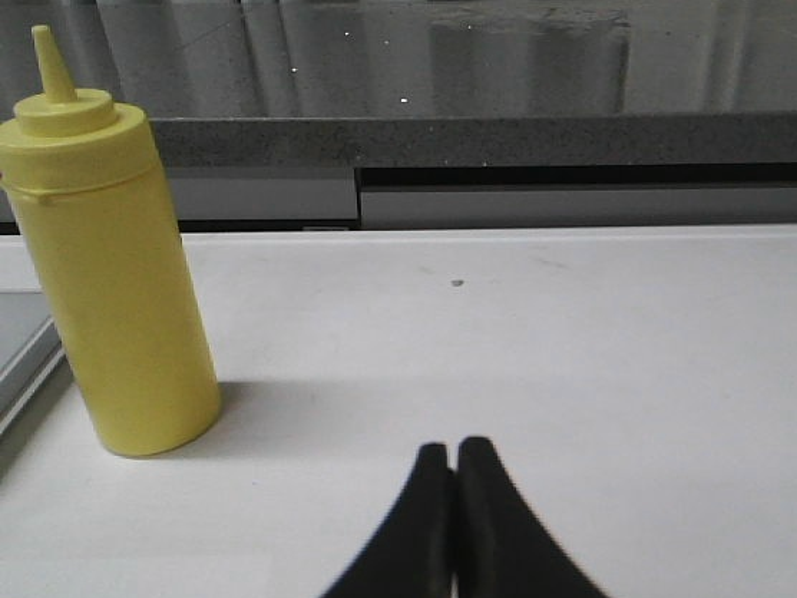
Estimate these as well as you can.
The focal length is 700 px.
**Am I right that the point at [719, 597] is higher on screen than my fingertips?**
No.

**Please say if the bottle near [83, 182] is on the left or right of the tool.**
Left!

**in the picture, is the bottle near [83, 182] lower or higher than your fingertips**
The bottle near [83, 182] is higher in the picture.

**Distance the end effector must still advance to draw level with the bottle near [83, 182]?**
18.0 cm in the pointing direction.

